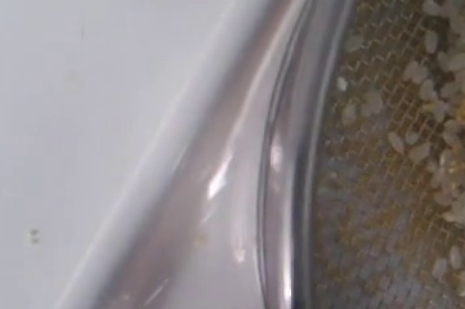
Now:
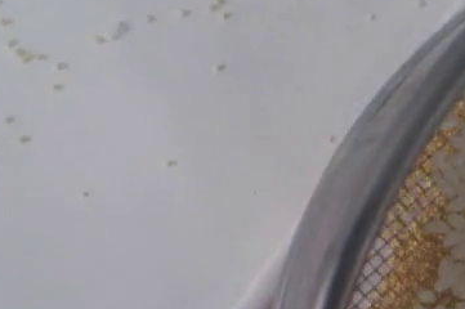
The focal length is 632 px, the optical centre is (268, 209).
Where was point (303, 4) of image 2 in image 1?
out of view
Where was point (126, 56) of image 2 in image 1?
out of view
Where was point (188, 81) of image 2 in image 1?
out of view
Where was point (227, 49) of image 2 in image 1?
out of view
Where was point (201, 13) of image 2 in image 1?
out of view
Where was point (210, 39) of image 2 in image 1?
out of view
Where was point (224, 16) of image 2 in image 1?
out of view
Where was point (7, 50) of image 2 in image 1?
out of view
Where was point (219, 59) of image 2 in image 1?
out of view
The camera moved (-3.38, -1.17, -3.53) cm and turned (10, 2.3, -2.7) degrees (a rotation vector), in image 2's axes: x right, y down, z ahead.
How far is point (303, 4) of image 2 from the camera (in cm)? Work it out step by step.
In image 1: out of view, so can't triangulate
Depth by eye: about 16.1 cm
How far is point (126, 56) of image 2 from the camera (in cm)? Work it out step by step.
In image 1: out of view, so can't triangulate
Depth by eye: about 14.7 cm
